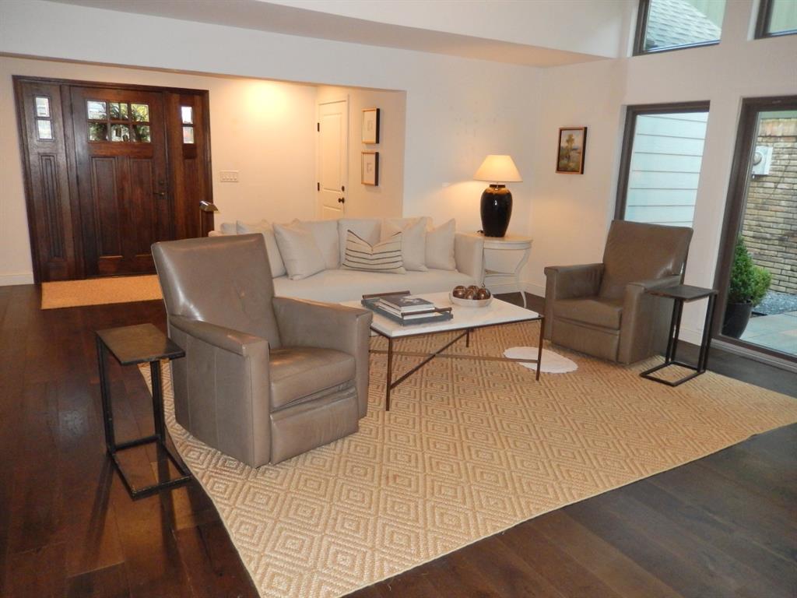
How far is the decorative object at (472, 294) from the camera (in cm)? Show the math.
Edges: (450, 296), (492, 296)
Real size: about 28.0 cm
Size in pixels = 492 - 450 = 42 px
Focal length: about 580 px
Distance = focal length * real size / size in pixels = 580 * 28.0 / 42 = 386.7 cm
